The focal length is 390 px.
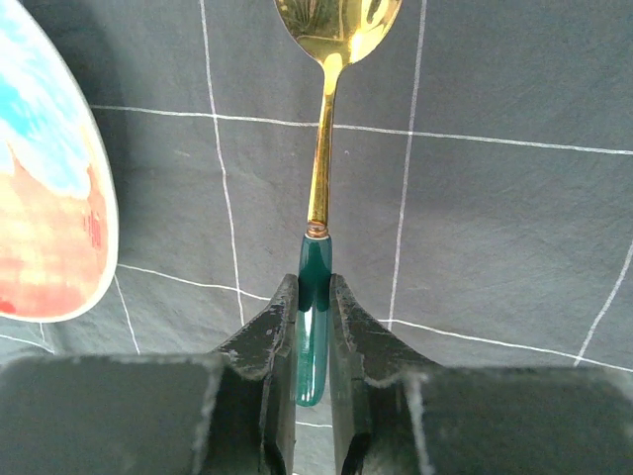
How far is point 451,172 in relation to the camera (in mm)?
153

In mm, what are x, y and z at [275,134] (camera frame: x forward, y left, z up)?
(167, 19, 45)

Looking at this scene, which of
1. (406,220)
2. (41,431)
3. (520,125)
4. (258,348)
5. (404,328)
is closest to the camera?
(41,431)

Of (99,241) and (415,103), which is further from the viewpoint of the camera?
(99,241)

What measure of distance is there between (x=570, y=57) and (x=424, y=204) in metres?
0.07

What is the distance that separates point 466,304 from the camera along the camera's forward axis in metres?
0.18

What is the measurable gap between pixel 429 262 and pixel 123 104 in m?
0.16

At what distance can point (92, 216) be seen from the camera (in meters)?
0.20

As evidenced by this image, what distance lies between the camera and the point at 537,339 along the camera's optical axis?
17.7 cm

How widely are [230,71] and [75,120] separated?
72mm

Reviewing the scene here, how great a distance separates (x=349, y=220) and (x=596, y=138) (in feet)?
0.32

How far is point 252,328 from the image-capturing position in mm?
93

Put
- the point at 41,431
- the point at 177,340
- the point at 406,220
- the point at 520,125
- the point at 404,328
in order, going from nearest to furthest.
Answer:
1. the point at 41,431
2. the point at 520,125
3. the point at 406,220
4. the point at 404,328
5. the point at 177,340

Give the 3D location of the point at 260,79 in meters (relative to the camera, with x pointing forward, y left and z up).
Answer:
(0.158, 0.024, 0.065)

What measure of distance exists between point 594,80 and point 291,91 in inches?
4.22

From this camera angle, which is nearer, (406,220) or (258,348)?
(258,348)

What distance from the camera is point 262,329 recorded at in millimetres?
92

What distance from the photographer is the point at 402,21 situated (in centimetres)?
13.4

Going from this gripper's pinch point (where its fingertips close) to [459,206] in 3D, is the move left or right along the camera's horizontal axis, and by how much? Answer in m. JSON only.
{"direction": "right", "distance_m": 0.059}

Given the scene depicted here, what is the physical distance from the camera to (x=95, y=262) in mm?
208

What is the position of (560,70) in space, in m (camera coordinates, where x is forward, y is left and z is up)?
(0.128, -0.080, 0.056)

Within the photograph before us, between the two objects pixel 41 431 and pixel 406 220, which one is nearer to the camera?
pixel 41 431

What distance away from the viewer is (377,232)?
0.573 ft

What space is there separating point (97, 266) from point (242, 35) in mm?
142

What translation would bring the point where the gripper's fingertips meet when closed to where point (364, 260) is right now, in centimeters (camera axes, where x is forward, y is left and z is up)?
(3.4, -2.3, 0.6)

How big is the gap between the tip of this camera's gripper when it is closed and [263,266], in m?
0.06

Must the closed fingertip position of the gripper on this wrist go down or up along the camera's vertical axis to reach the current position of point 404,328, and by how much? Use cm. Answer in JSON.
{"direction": "down", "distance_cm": 2.9}
